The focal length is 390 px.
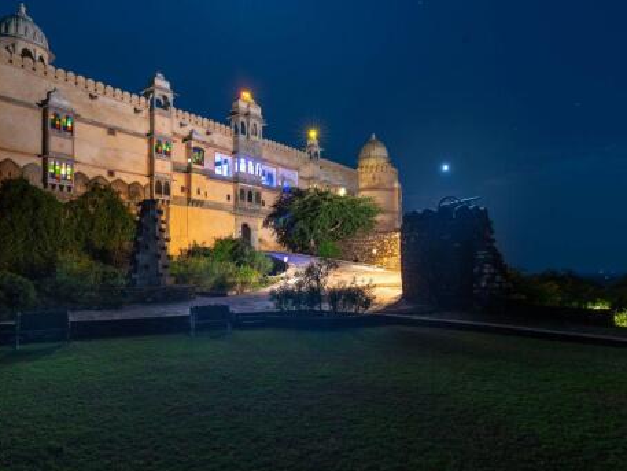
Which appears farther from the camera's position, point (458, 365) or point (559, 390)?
point (458, 365)

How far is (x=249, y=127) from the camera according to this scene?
36707 mm

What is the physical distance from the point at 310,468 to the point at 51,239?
684 inches

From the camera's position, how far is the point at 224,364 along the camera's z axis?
5.93 meters

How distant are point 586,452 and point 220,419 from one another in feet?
10.4

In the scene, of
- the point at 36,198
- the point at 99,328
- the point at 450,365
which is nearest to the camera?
the point at 450,365

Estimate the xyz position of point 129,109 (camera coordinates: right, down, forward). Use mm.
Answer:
(-13524, -9273, 27312)

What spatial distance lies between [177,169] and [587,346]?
2869 centimetres

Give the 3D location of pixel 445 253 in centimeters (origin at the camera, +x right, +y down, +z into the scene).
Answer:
(392, 53, 1228)

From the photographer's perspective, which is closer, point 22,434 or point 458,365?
point 22,434

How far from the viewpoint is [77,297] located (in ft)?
38.9

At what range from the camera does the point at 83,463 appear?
2917mm

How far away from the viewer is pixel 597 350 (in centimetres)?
738

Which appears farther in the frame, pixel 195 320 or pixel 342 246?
pixel 342 246

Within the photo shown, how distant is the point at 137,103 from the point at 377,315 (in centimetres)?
2613

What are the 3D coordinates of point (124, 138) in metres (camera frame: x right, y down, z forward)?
(-13.65, -7.02, 26.77)

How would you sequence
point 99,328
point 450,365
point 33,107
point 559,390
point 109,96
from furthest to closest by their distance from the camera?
1. point 109,96
2. point 33,107
3. point 99,328
4. point 450,365
5. point 559,390

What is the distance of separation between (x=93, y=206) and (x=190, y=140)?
13806 mm

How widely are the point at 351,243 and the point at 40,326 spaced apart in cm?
2328

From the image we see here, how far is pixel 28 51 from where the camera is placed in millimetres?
22442

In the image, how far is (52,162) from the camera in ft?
72.3

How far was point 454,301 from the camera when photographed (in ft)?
39.0

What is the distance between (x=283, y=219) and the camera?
36.2 meters
